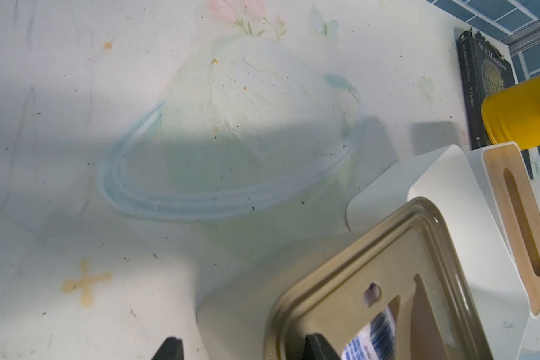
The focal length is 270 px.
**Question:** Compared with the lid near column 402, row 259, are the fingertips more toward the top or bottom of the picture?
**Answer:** bottom

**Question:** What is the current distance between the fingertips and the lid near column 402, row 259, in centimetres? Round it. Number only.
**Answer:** 8

